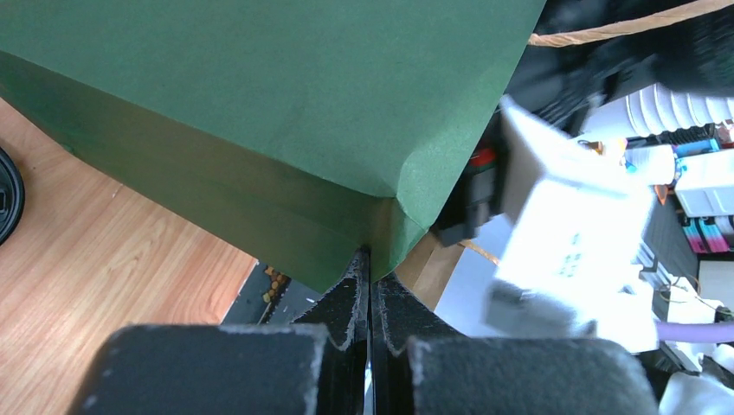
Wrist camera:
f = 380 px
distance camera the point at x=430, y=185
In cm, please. 10.6 centimeters
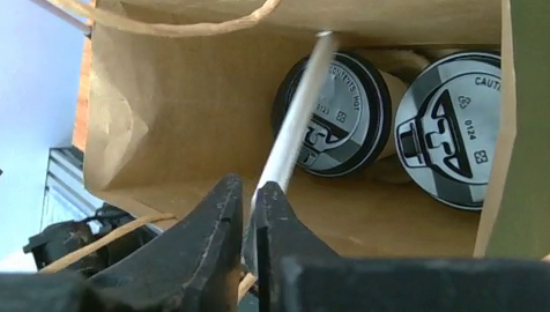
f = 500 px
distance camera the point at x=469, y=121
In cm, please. 26.6 centimeters
